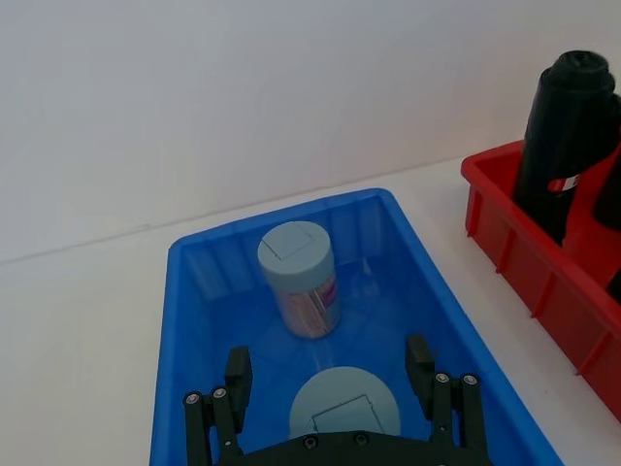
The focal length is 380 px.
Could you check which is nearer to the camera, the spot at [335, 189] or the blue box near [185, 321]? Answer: blue box near [185, 321]
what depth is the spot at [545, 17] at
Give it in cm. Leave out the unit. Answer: 35.5
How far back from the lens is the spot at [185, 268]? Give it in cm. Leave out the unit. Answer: 28.4
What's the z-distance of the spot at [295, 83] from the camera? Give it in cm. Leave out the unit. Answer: 34.9
